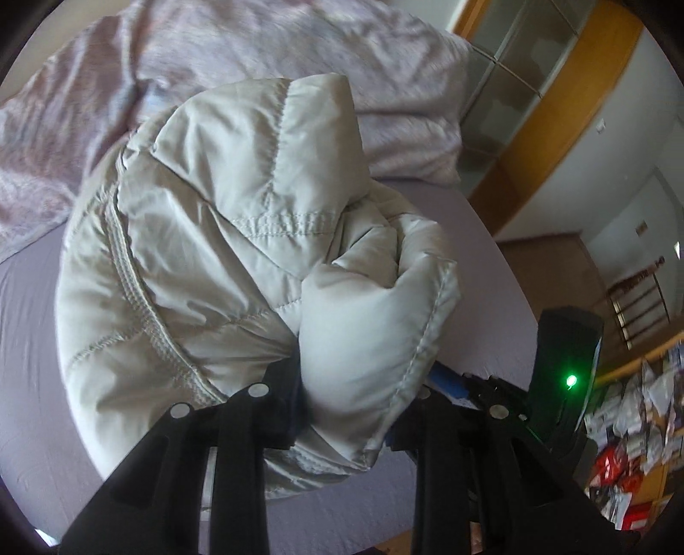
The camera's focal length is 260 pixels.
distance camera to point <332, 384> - 80 mm
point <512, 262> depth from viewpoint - 1617 mm
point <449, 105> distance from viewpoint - 397 mm
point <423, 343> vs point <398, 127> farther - point <398, 127>
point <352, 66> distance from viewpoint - 281 mm
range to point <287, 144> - 100 mm
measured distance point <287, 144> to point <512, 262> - 1990 mm
